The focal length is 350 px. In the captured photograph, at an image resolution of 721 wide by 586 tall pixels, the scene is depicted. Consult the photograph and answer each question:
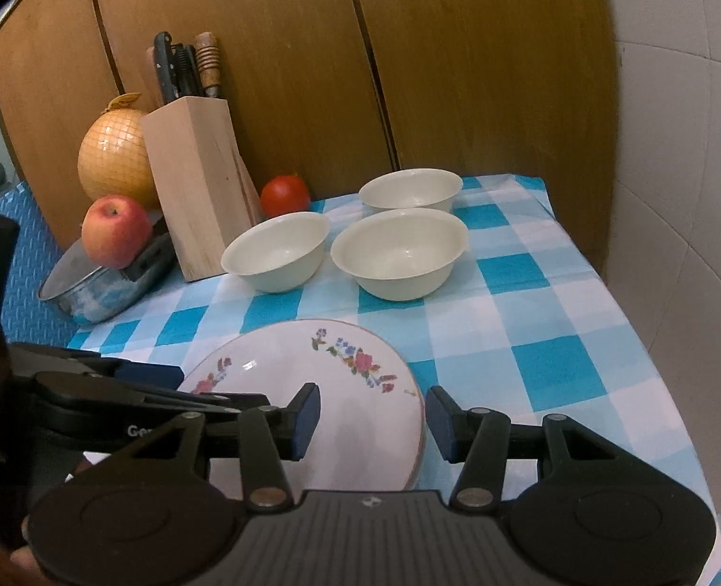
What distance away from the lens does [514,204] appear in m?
0.381

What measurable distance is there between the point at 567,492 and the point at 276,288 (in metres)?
0.300

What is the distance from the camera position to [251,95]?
0.417m

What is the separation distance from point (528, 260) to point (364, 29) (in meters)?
0.349

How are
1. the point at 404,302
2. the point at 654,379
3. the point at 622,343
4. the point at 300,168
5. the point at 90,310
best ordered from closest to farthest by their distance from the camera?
the point at 654,379 < the point at 622,343 < the point at 404,302 < the point at 90,310 < the point at 300,168

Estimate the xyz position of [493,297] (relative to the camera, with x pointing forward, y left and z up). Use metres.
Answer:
(0.268, -0.107, -0.003)

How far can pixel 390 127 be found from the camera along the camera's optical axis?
440 mm

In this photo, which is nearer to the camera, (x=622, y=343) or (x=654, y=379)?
(x=654, y=379)

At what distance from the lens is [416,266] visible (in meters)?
0.314

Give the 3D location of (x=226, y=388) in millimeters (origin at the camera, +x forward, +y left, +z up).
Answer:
(227, 94, -66)

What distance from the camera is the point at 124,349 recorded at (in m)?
0.330

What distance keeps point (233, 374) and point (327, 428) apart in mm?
84

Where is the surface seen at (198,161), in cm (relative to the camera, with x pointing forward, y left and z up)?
(33.9, 17.7, 14.6)

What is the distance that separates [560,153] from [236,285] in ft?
1.578

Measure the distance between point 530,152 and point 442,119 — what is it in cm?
13.9

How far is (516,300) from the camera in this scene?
260 mm

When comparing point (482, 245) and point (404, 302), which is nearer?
point (404, 302)

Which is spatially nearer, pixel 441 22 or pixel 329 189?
pixel 441 22

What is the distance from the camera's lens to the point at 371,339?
21.4cm

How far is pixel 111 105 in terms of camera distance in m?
0.329

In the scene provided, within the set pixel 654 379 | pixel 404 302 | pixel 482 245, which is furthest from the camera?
pixel 482 245

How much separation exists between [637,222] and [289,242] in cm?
51.1

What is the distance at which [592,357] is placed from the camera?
200 mm
